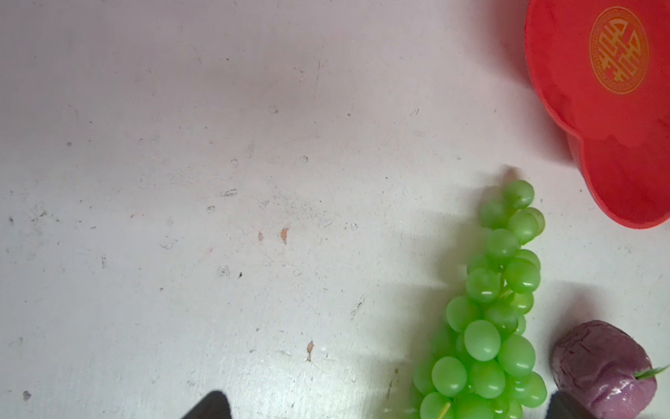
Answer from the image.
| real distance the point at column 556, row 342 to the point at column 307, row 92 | 23.6 cm |
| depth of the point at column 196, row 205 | 19.9 cm |
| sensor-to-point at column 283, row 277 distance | 20.9 cm |
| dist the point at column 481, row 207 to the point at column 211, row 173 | 16.3 cm |
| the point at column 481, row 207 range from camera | 22.9 cm |
